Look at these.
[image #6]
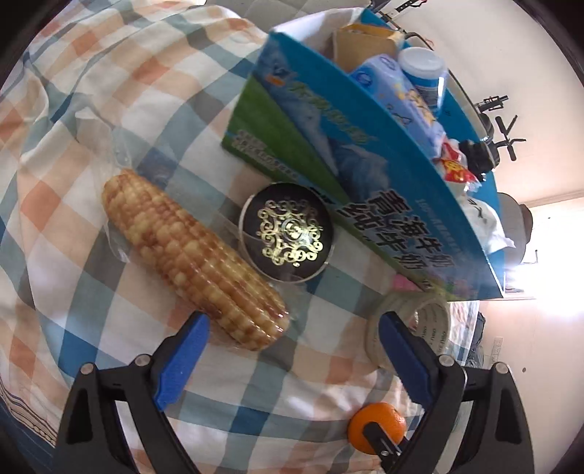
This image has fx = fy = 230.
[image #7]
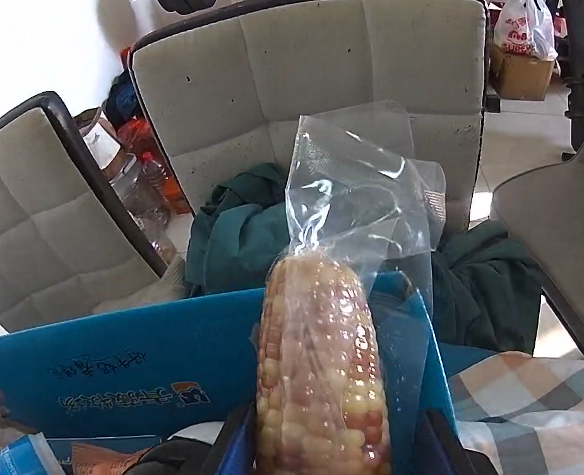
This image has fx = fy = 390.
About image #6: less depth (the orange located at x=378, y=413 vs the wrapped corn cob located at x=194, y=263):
the wrapped corn cob
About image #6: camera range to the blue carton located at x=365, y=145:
106 mm
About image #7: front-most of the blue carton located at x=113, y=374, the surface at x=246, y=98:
the blue carton located at x=113, y=374
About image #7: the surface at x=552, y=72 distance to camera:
1276 mm
